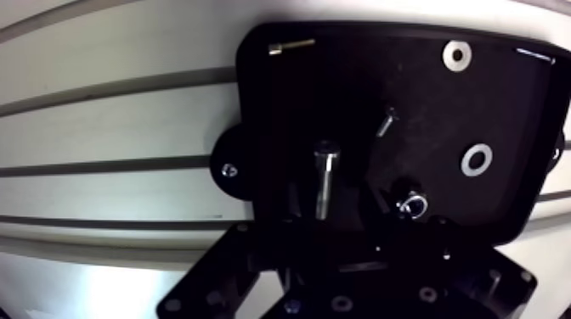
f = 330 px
**Distance of the surface at (500, 18) relative to the slotted aluminium table at pixel (128, 127)? Use m. Round it.**
approx. 0.22 m

**Camera-to-surface at (344, 53) range? Use m. Round it.**
approx. 0.15 m

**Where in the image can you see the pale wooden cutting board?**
not in the image

**I'd like the distance from the camera to the surface at (457, 97). Use m. Round it.**
approx. 0.16 m

**Find a black rectangular plastic tray and give the pixel.**
(280, 103)

